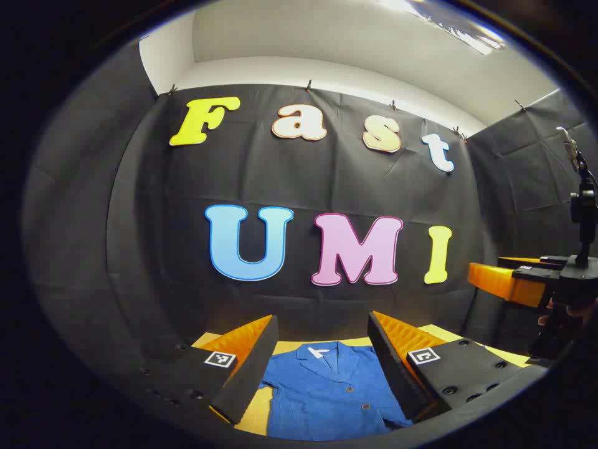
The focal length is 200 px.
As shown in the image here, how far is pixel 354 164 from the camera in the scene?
73.2 centimetres

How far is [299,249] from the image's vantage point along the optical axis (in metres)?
0.708

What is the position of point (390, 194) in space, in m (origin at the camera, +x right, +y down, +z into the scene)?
(0.378, -0.146, 0.754)

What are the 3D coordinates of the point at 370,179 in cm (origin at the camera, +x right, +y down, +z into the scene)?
(28.5, -20.6, 74.3)

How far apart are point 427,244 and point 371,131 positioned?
62.6 centimetres

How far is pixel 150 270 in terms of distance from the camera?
667 millimetres

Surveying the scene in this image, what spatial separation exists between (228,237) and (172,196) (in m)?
0.339

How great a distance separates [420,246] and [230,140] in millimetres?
953

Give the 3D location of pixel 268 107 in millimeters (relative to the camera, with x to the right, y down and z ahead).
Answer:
(-150, -583, 732)

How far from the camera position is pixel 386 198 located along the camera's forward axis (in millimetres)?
753

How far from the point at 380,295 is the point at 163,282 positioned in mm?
933

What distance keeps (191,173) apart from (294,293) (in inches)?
27.00

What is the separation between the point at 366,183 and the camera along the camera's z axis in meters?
0.731

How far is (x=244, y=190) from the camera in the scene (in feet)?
2.320

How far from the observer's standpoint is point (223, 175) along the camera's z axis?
0.713 meters

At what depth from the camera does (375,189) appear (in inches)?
29.25

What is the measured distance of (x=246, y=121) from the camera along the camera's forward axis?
72.7 centimetres

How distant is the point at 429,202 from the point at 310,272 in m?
0.626
